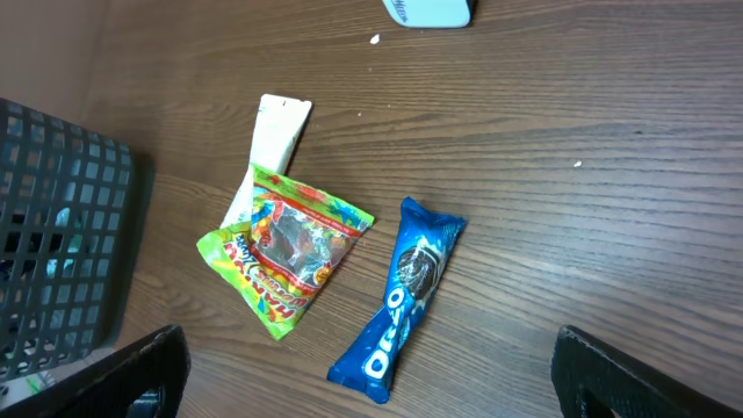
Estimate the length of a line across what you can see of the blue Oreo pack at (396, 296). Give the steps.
Real size ≈ 17.4 cm
Endpoints: (356, 389), (433, 213)
Apparent size = √((433 - 356)² + (389 - 213)²) = 192 px
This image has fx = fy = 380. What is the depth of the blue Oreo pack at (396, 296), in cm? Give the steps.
Distance = focal length · real size / apparent size = 380 · 17.4 / 192 = 34.4 cm
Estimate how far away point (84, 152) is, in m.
0.534
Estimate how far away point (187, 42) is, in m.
0.650
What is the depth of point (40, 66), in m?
0.846
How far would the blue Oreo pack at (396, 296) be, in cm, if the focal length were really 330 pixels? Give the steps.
Distance = focal length · real size / apparent size = 330 · 17.4 / 192 = 29.9 cm
